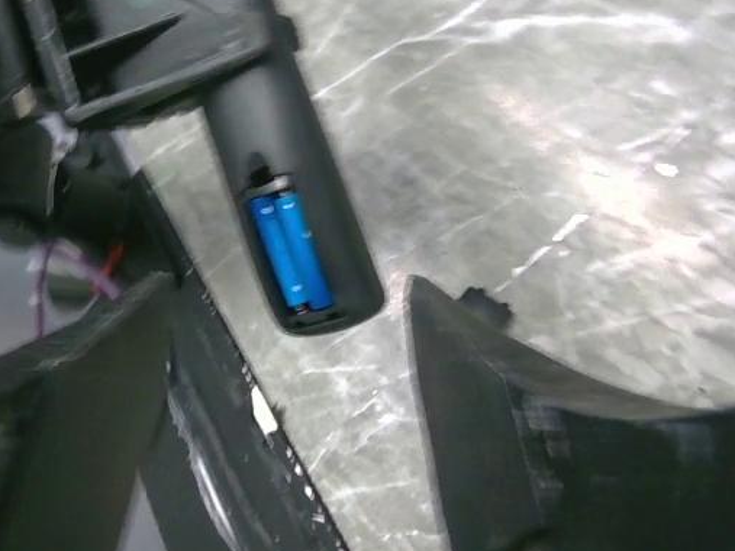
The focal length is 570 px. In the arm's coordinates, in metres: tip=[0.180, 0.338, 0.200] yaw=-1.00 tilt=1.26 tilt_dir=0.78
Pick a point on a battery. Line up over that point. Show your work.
Battery: pixel (263, 208)
Spot straight below the gripper: (497, 347)
Offset right in the picture ≈ -0.037 m
Offset up in the picture ≈ 0.040 m
Picture right, in the arm's axes = (cos(yaw), sin(yaw)) = (cos(-1.00), sin(-1.00)) = (0.540, -0.841)
Picture up, in the arm's axes = (-sin(yaw), cos(yaw)) = (0.841, 0.540)
Move = offset right · picture right + offset up · picture up = -0.037 · (0.540, -0.841) + 0.040 · (0.841, 0.540) = (0.014, 0.053) m
Goal = tip + move = (0.180, 0.338) + (0.014, 0.053) = (0.194, 0.391) m
Length of the move = √(0.014² + 0.053²) = 0.055 m
Lined up before the move (within 0.02 m)? 0.055 ≥ 0.02, so no
